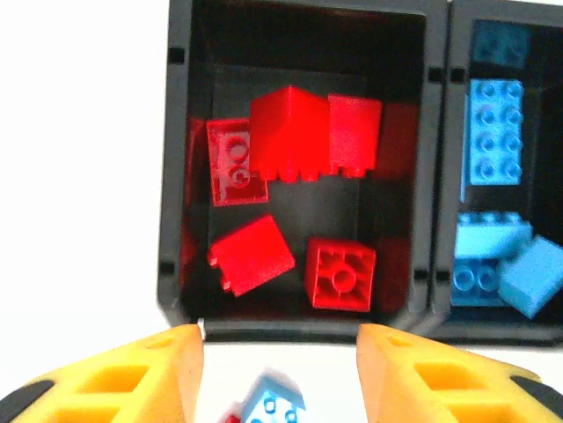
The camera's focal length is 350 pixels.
(1) Picture this frame reflected across its vertical center line. On which side of the blue brick at [530, 279], left or right, does the small red studded plastic brick at [235, 185] land?
Solution: right
(2) If the blue brick at [530, 279] tows the red lego at [251, 256] behind it, which way is the pair heading in the image, left or right?
Solution: right
